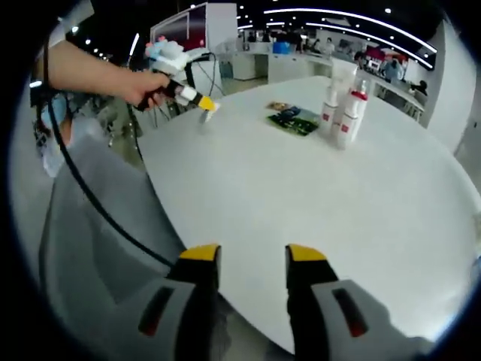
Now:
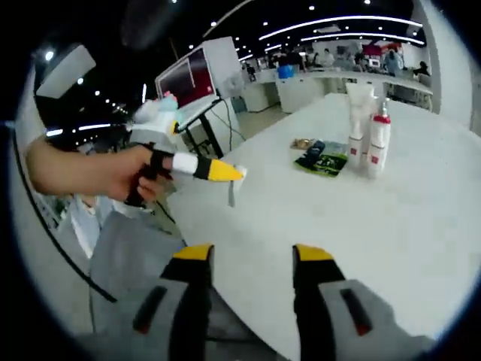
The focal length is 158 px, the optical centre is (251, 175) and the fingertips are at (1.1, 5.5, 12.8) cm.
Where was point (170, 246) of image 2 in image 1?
[136, 180]
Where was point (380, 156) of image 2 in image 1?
[351, 126]
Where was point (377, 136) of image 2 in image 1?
[352, 108]
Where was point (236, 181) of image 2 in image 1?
[209, 112]
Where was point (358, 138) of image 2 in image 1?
[333, 106]
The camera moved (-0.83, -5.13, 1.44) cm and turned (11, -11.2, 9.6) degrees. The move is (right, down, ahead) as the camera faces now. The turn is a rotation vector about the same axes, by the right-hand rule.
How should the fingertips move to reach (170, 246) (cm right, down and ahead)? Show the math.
Match in image 1: (136, 180)
Lens distortion: too large to triangulate
Depth ≈ 26.9 cm
Right of the camera ≈ -16.5 cm
Down from the camera ≈ 14.4 cm
From the fingertips = (right, down, depth) - fingertips = (-16.5, 14.4, 26.9) - (1.1, 5.5, 12.8) = (-17.6, 8.9, 14.1) cm
Is that point where the fingertips would close? no
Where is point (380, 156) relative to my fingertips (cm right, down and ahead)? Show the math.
Match in image 1: (351, 126)
Lens distortion: too large to triangulate
Depth ≈ 22.1 cm
Right of the camera ≈ 24.4 cm
Down from the camera ≈ -3.7 cm
From the fingertips = (right, down, depth) - fingertips = (24.4, -3.7, 22.1) - (1.1, 5.5, 12.8) = (23.3, -9.2, 9.3) cm
Is that point where the fingertips would close? no
